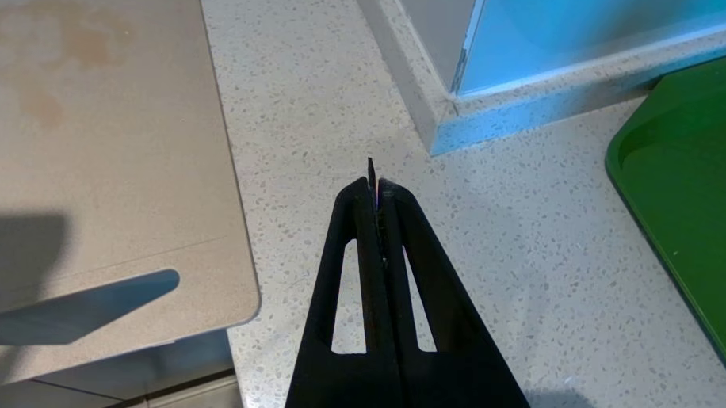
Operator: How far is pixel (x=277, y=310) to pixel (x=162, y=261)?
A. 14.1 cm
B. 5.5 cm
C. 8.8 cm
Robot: C
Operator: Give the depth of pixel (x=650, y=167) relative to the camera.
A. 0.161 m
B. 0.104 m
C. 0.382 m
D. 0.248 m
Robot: C
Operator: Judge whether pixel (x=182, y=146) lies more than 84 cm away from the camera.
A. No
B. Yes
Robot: A
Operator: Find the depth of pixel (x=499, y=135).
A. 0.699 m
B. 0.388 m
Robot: B
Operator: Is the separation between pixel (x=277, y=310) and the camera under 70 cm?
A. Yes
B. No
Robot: A
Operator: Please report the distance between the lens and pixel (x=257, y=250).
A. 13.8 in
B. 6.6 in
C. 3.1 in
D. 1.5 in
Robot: A
